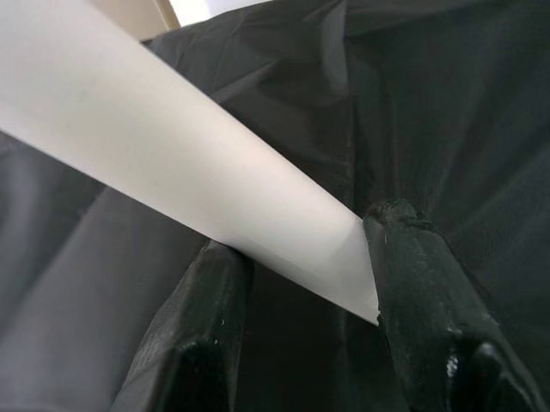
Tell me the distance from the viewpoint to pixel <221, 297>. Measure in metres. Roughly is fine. 0.07 m
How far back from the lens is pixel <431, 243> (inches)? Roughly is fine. 3 in
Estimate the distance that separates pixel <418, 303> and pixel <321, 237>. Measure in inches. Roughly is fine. 1 in
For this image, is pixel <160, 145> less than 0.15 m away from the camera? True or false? true
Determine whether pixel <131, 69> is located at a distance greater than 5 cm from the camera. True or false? true
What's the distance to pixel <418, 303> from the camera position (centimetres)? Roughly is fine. 6 cm
